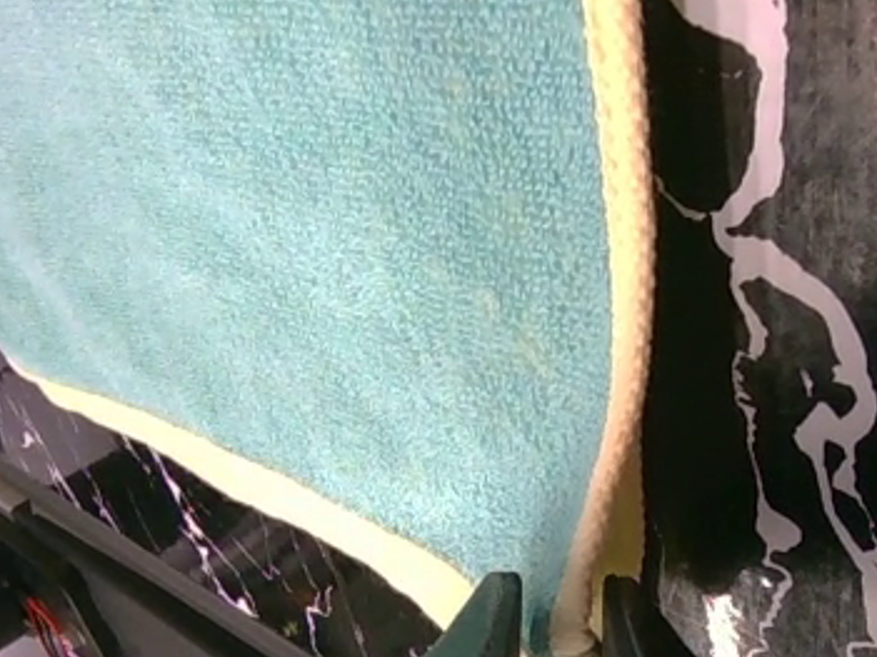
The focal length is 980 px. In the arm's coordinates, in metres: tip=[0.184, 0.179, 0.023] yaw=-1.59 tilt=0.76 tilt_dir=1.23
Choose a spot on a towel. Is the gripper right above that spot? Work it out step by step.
Towel: pixel (276, 138)
Spot straight below the gripper: (560, 595)
Offset right in the image ≈ -0.060 m
Offset up in the image ≈ 0.056 m
Image right, in the arm's axes = (cos(yaw), sin(yaw)) = (cos(-1.59), sin(-1.59)) = (-0.019, -1.000)
Image up, in the arm's axes = (-sin(yaw), cos(yaw)) = (1.000, -0.019)
Move = offset right × image right + offset up × image up = -0.060 × (-0.019, -1.000) + 0.056 × (1.000, -0.019) = (0.057, 0.059) m
Target = tip + move = (0.184, 0.179) + (0.057, 0.059) = (0.241, 0.238) m
Length of the move = √(0.057² + 0.059²) = 0.082 m
Lined up (within 0.02 m)? 0.082 ≥ 0.02, so no
